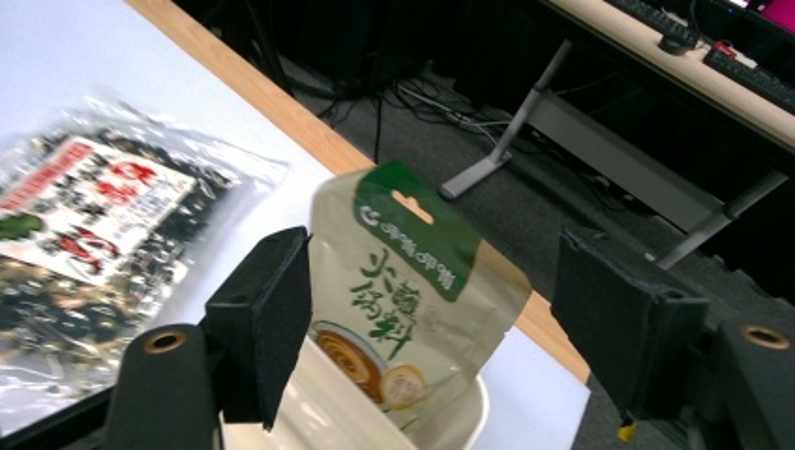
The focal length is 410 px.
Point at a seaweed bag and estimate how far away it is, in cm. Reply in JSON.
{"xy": [420, 295], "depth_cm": 20.7}
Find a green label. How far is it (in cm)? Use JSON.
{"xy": [434, 246], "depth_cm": 18.9}
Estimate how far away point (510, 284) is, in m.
0.167
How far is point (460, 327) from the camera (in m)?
0.193
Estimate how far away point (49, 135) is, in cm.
33.0
